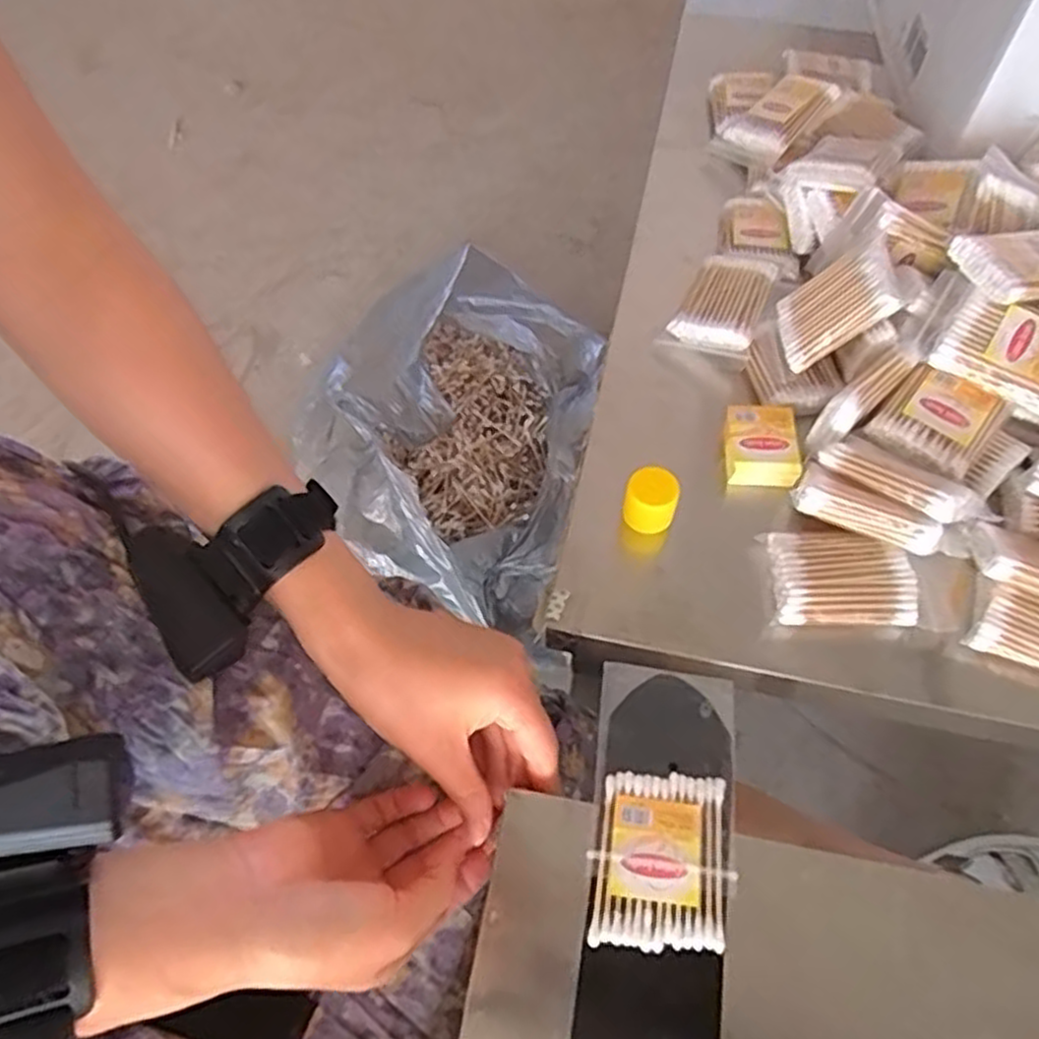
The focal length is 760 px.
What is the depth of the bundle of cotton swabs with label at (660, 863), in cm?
34.4
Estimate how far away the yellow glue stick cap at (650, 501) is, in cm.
43.6
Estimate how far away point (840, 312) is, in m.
0.46
